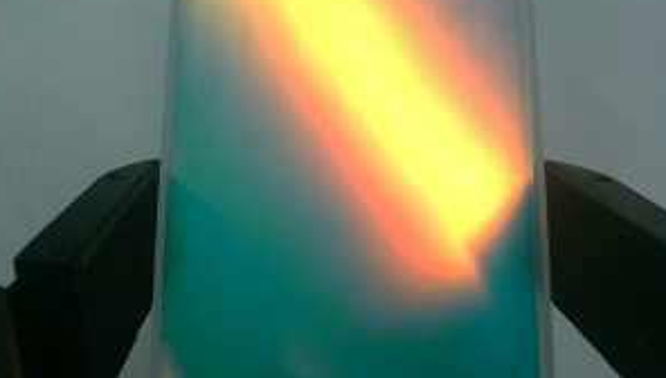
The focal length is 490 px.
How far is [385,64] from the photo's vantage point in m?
0.085

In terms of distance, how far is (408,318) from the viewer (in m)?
0.081

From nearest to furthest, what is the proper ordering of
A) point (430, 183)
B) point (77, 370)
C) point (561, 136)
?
point (77, 370) → point (430, 183) → point (561, 136)

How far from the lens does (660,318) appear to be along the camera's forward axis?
0.069 metres

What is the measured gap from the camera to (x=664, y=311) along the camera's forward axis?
68mm

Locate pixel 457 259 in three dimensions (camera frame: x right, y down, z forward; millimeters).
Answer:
(20, 12, 82)

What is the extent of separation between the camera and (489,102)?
0.086 meters

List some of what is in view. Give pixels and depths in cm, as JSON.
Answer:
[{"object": "case", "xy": [349, 176], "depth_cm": 8.2}]

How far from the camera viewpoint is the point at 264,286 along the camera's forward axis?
79 mm

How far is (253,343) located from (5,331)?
35 mm

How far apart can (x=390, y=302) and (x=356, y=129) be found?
29 mm

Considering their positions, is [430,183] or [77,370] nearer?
[77,370]

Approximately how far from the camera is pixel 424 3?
8.7 centimetres

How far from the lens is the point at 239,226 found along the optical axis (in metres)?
0.080

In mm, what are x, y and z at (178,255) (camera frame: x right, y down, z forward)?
(-25, 11, 79)

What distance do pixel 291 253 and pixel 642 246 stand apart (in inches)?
2.00

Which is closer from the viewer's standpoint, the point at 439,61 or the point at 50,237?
the point at 50,237

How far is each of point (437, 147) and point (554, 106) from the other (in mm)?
106
